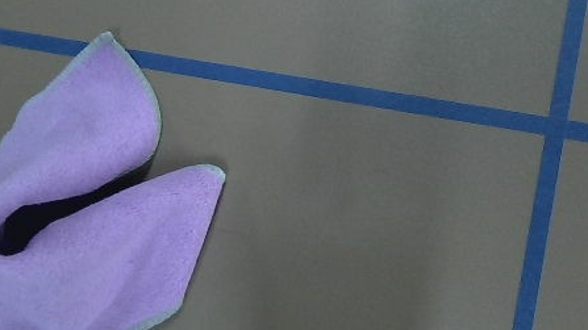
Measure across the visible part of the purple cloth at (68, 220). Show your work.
Actual size ≈ 14.2 cm
Opposite edges: (3, 139), (152, 325)
Size in the image = √((152 - 3)² + (325 - 139)²) = 238 px
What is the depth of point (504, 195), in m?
0.325
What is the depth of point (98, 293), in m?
0.315
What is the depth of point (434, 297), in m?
0.324
